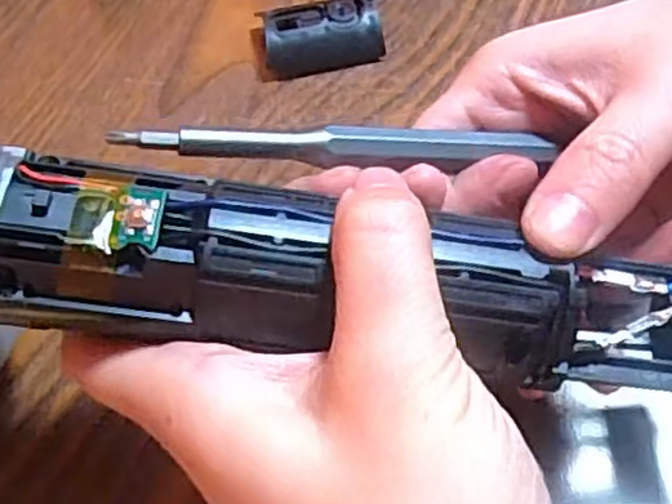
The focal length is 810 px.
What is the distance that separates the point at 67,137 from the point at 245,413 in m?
0.171

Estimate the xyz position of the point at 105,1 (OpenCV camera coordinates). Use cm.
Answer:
(-9.4, -10.2, 32.0)

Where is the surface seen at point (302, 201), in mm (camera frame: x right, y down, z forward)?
(-7, -11, 164)

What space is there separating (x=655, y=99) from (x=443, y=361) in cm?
8.2

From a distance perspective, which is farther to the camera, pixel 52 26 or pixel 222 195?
pixel 52 26

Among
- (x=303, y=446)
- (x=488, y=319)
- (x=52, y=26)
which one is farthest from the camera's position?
(x=52, y=26)

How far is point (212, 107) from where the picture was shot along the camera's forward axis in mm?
282

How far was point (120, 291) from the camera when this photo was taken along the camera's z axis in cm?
15.6

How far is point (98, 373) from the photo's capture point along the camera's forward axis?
163 mm

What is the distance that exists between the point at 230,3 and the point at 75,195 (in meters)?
0.181

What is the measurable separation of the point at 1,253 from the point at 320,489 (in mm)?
74

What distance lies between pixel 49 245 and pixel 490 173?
10.1 cm

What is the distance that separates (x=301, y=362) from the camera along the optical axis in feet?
0.498

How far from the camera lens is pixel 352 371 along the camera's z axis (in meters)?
0.135

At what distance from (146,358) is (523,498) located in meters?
0.074

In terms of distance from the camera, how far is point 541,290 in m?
0.161

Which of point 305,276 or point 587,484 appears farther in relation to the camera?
point 587,484

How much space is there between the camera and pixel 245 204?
0.530 feet

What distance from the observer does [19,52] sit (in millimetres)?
306

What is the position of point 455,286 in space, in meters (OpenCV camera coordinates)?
(0.024, 0.007, 0.160)

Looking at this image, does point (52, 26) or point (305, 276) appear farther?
point (52, 26)

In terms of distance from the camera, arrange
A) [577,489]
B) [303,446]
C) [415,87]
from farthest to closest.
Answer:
[415,87] > [577,489] > [303,446]

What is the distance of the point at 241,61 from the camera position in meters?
0.297
